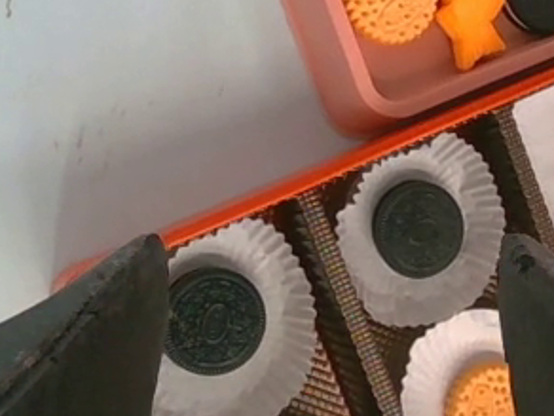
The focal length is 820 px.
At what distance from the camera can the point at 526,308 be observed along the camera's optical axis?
12.3 cm

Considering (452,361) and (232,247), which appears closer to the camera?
(232,247)

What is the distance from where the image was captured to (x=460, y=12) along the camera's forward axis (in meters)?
0.375

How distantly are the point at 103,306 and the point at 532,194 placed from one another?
1.008 ft

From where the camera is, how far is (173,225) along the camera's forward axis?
1.207ft

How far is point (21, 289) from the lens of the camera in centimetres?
35.0

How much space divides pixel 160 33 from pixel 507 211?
185 mm

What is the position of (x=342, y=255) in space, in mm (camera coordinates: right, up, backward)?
(31, -21, -374)

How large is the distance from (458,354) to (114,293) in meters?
0.309

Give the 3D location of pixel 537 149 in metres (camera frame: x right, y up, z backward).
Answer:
(0.138, 0.031, -0.421)

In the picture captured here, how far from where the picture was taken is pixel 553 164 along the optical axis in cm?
42.4

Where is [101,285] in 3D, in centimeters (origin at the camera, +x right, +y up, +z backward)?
(-2.4, -1.1, -11.8)

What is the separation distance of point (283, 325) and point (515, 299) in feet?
0.786

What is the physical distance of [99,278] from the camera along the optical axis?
0.123 metres

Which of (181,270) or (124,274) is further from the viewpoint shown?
(181,270)

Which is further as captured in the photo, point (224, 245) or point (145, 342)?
point (224, 245)

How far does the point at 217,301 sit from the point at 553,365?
0.257 metres

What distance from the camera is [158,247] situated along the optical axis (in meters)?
0.142

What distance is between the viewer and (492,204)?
390 millimetres

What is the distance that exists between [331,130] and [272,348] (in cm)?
10.6

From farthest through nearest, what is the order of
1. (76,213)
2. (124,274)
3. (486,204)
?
(486,204), (76,213), (124,274)

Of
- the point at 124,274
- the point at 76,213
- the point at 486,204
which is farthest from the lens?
the point at 486,204

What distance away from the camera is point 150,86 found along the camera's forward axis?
1.201ft
